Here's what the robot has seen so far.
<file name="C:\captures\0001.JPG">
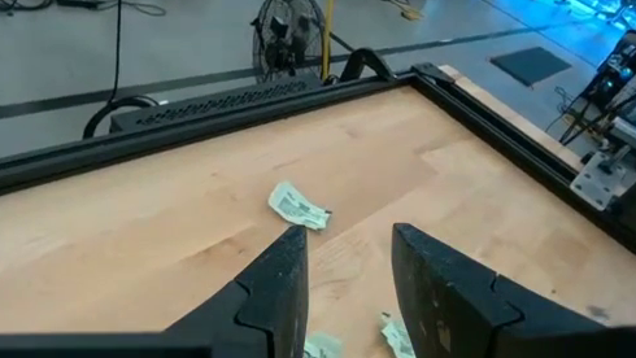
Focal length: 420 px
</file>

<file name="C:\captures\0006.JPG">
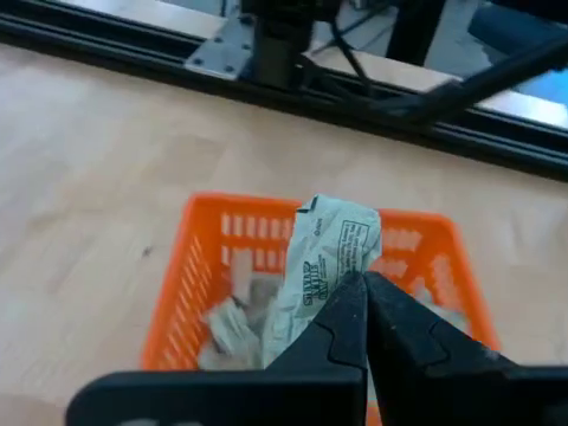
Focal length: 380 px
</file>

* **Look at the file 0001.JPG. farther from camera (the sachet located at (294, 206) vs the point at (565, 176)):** the point at (565, 176)
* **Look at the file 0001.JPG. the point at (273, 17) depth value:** 1704mm
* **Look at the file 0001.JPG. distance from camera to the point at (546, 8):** 4876mm
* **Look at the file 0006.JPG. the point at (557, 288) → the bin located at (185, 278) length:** 257mm
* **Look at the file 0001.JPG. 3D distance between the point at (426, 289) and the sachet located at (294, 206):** 317mm
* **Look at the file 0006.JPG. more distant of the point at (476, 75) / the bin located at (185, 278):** the point at (476, 75)
